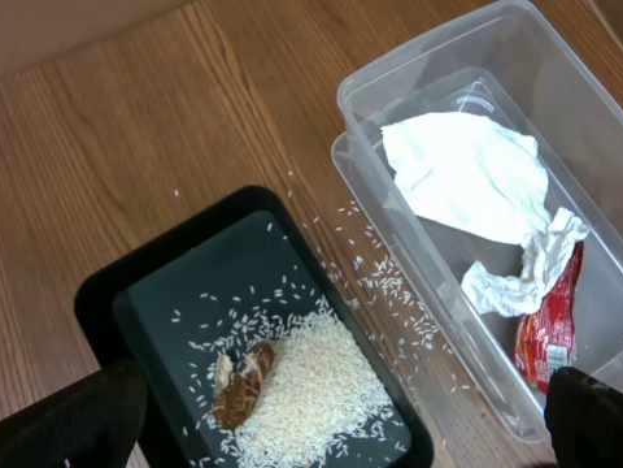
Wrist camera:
What's the fingertip-to-target distance if the target is the red snack wrapper, in cm?
Answer:
About 30.3 centimetres from the red snack wrapper.
In this wrist-cam shot, is the white napkin at (471, 177) on the left or the right side of the fingers?
Answer:
Looks like right.
If the hand keeps moving straight where it points, how far until the fingertips are level with the white napkin at (471, 177), in cm?
Answer:
Roughly 30.4 centimetres.
